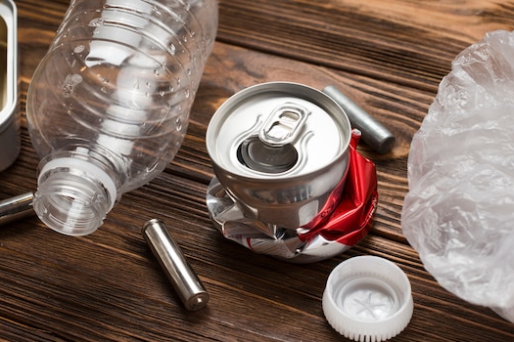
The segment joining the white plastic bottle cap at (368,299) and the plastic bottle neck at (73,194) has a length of 4.7 in.
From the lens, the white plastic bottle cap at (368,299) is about 19.7 in away.
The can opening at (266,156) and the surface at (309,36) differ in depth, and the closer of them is the can opening at (266,156).
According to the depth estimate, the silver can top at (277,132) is 19.5 in from the camera.
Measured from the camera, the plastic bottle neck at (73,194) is 19.2 in away.
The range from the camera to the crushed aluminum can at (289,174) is 18.8 in.
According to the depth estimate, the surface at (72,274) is 20.4 in from the camera.
